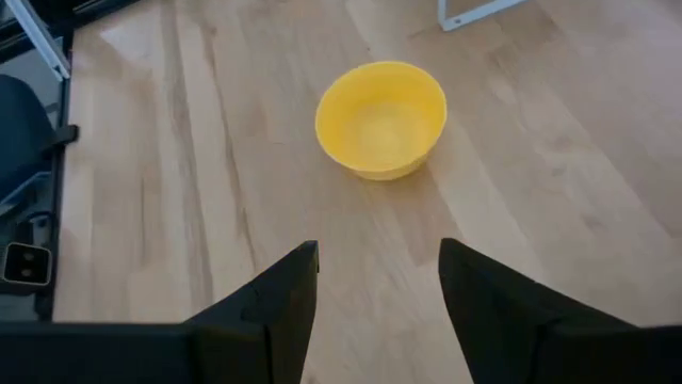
Input: Horizontal and vertical move so the jaws point at the yellow mini bowl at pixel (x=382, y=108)?
Output: right: 0.030 m; up: 0.013 m
Input: Approach-axis distance from fingertips to the yellow mini bowl, please.
Output: 0.277 m
